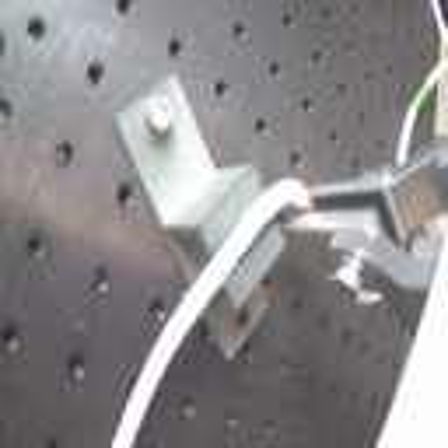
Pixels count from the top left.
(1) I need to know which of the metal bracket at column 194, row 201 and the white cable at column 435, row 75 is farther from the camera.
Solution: The white cable
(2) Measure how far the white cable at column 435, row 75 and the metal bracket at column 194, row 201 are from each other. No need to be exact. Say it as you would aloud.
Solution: Twenty-one centimetres
